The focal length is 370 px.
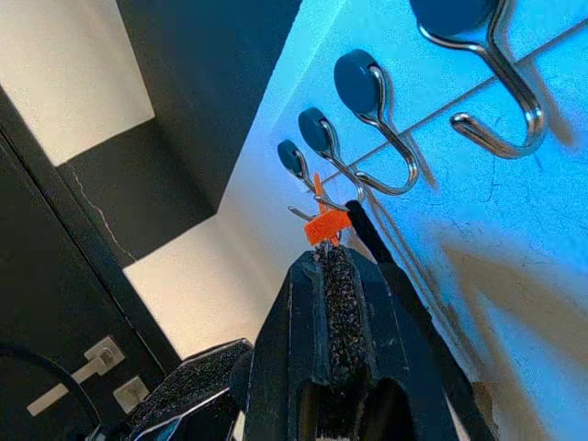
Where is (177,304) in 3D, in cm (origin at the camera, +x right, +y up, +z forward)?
(-18.4, -14.5, 59.4)

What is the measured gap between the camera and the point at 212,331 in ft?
1.964

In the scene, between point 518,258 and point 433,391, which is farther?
point 518,258

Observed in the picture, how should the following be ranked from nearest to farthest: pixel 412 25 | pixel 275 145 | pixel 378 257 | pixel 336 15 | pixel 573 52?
pixel 573 52, pixel 412 25, pixel 336 15, pixel 378 257, pixel 275 145

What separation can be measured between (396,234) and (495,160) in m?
0.061

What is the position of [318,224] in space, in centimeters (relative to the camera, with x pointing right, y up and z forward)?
(1.0, -0.4, 14.9)

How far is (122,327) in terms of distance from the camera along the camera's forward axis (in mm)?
584

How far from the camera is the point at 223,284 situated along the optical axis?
1.994 ft

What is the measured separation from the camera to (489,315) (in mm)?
123

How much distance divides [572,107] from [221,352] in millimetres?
137

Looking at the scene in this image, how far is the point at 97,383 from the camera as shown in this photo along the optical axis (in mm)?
586

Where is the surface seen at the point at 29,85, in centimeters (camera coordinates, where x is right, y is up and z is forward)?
(-40.6, 19.7, 57.5)

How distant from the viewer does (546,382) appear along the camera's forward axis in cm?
11.6

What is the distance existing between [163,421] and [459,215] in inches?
4.63

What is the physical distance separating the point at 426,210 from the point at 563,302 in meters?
0.044

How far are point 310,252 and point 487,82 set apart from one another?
5.7 cm

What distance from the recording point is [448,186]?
0.347 ft

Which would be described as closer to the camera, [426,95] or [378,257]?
[426,95]

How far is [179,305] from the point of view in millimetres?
595

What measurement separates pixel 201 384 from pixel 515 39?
0.137 metres

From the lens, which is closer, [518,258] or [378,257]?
[518,258]

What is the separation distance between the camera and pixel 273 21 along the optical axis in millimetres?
140

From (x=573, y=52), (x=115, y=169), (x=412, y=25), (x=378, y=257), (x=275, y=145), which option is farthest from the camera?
(x=115, y=169)
